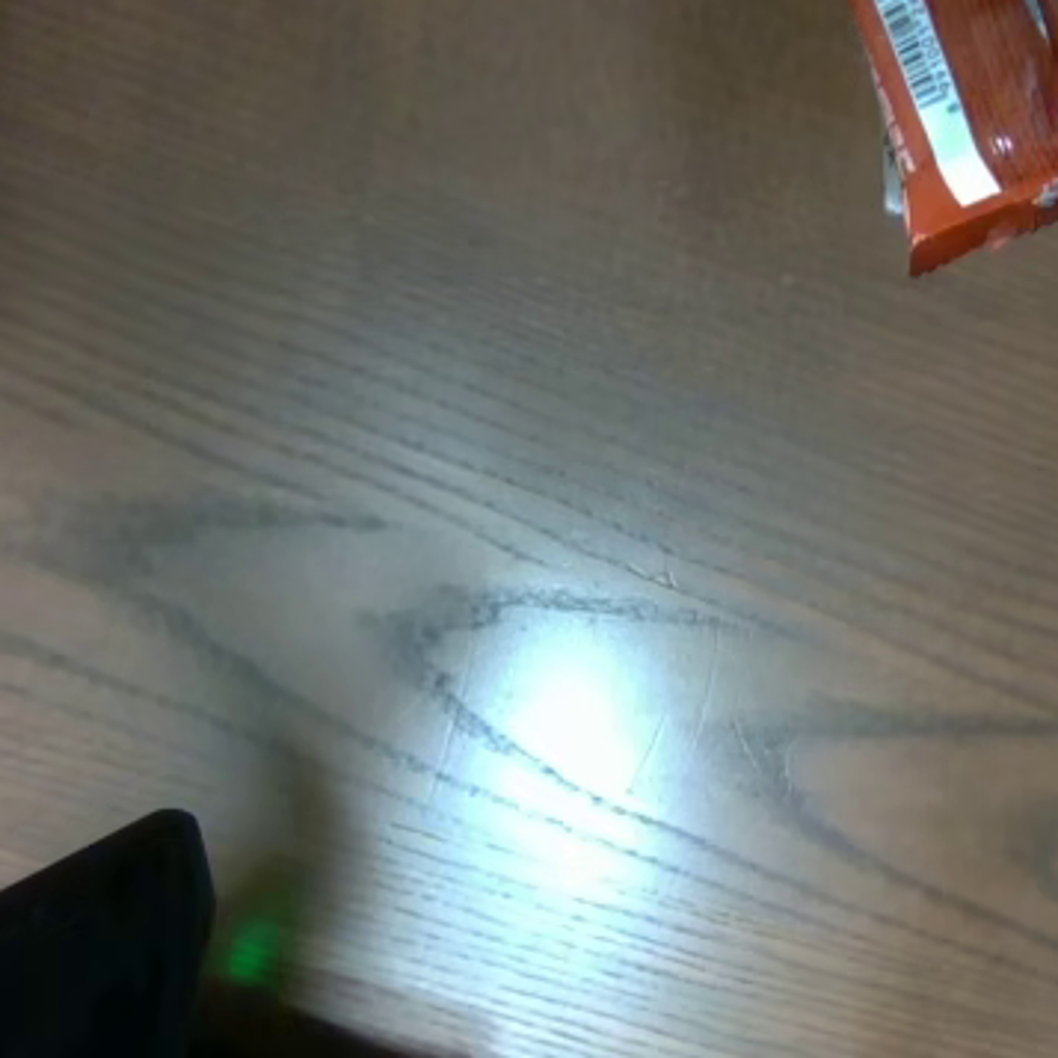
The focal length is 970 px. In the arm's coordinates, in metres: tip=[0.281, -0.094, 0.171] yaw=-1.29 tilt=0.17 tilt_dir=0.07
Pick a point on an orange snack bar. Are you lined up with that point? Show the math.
Orange snack bar: at (985, 185)
Where the gripper would land: (638, 461)
Error right in the image ≈ 0.073 m
Error up in the image ≈ 0.072 m
Image right, in the arm's axes = (cos(yaw), sin(yaw)) = (cos(-1.29), sin(-1.29)) = (0.277, -0.961)
Image up, in the arm's axes = (-sin(yaw), cos(yaw)) = (0.961, 0.277)
Move = error right · image right + error up · image up = 0.073 · (0.277, -0.961) + 0.072 · (0.961, 0.277) = (0.089, -0.050) m
Goal = tip + move = (0.281, -0.094) + (0.089, -0.050) = (0.370, -0.144) m
Length of the move = √(0.089² + (-0.050)²) = 0.102 m
Lined up (within 0.02 m)? 0.102 ≥ 0.02, so no
